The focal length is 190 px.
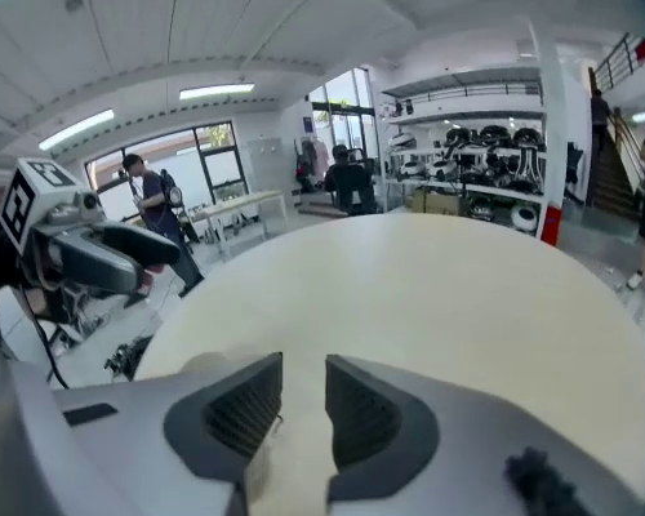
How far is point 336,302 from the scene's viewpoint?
1.135ft

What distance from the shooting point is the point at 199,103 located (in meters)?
3.019

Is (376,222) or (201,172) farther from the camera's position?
(201,172)

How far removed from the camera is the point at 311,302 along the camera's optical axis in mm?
356

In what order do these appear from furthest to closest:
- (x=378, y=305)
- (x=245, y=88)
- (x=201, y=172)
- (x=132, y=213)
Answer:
(x=201, y=172), (x=132, y=213), (x=245, y=88), (x=378, y=305)

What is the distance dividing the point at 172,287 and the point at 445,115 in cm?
400.3

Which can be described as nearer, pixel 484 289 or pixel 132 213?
pixel 484 289

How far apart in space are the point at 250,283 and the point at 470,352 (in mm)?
445

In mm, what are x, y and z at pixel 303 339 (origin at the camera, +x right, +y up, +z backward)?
(-27, -124, -278)

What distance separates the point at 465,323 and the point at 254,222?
461.7 centimetres

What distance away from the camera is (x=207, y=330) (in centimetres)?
31.3

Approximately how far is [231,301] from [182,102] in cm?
466.8

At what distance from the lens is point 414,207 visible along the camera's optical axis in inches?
93.78

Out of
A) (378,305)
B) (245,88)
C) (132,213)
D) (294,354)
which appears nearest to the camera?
(294,354)

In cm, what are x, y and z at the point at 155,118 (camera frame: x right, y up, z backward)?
(-342.6, 296.6, -267.7)

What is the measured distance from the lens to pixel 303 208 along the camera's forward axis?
455.6 centimetres

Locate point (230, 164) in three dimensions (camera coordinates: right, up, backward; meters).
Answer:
(-2.290, 2.372, -4.282)

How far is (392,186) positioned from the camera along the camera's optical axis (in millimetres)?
2898

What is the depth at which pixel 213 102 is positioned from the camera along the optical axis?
321.1cm

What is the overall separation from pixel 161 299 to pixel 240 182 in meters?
3.666

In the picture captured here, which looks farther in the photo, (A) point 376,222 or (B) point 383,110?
(B) point 383,110

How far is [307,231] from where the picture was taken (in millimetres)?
719

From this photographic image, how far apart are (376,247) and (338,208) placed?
2000 mm
